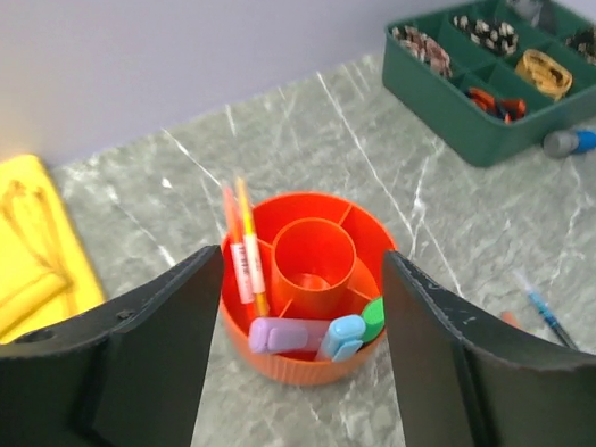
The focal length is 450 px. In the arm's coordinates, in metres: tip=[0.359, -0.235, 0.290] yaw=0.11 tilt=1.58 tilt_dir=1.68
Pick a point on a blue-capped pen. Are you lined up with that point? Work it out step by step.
Blue-capped pen: at (534, 296)
Spot straight below the gripper: (290, 444)
Gap right in the picture ≈ 0.239 m
Gap up in the picture ≈ 0.139 m
Picture right, in the arm's axes = (cos(yaw), sin(yaw)) = (cos(0.11), sin(0.11)) = (0.994, 0.110)
Picture up, in the arm's axes = (-sin(yaw), cos(yaw)) = (-0.110, 0.994)
Move = gap right * picture right + gap up * picture up = 0.239 * (0.994, 0.110) + 0.139 * (-0.110, 0.994) = (0.222, 0.164) m
New position = tip + move = (0.359, -0.235) + (0.222, 0.164) = (0.581, -0.071) m
Distance to move = sqrt(0.222^2 + 0.164^2) = 0.276 m
Lined up (within 0.02 m)? 0.276 >= 0.02, so no
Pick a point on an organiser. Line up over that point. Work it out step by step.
Organiser: at (481, 139)
Spot straight below the gripper: (290, 444)
Gap right in the picture ≈ 0.207 m
Gap up in the picture ≈ 0.316 m
Picture right, in the arm's axes = (cos(yaw), sin(yaw)) = (cos(0.11), sin(0.11)) = (0.994, 0.110)
Picture up, in the arm's axes = (-sin(yaw), cos(yaw)) = (-0.110, 0.994)
Move = gap right * picture right + gap up * picture up = 0.207 * (0.994, 0.110) + 0.316 * (-0.110, 0.994) = (0.171, 0.337) m
New position = tip + move = (0.359, -0.235) + (0.171, 0.337) = (0.530, 0.102) m
Distance to move = sqrt(0.171^2 + 0.337^2) = 0.378 m
Lined up before the move (within 0.02 m)? 0.378 >= 0.02, so no
